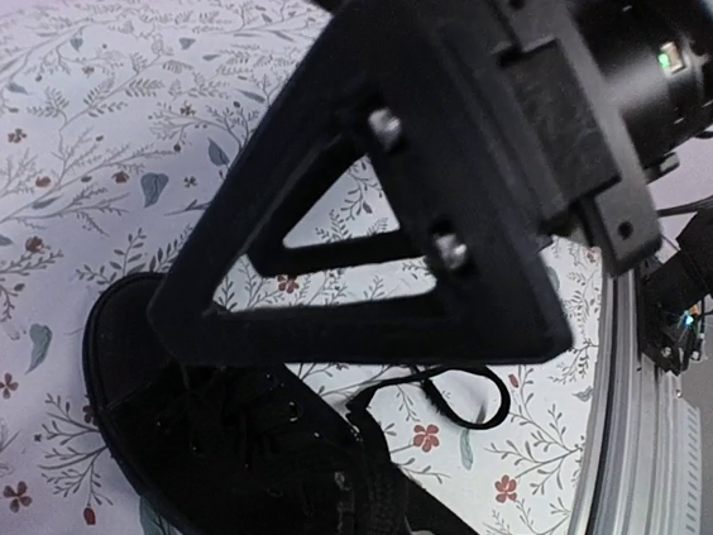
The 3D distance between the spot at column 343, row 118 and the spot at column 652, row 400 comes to 414 mm.
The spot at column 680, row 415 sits 330 mm from the camera.
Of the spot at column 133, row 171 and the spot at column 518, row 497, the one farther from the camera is the spot at column 133, row 171.
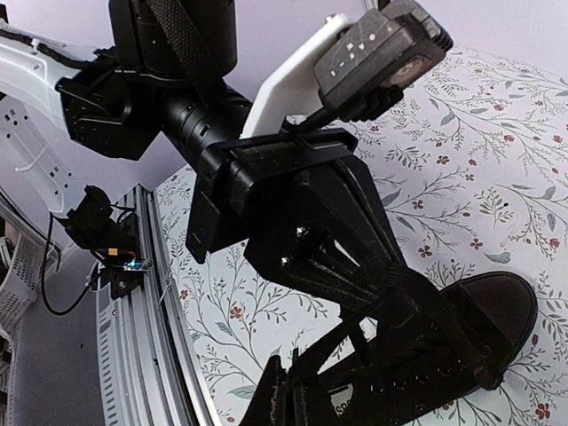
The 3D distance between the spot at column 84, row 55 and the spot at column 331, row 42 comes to 208 mm.
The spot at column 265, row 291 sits 331 mm from the camera.
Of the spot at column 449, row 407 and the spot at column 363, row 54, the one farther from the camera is the spot at column 449, row 407.
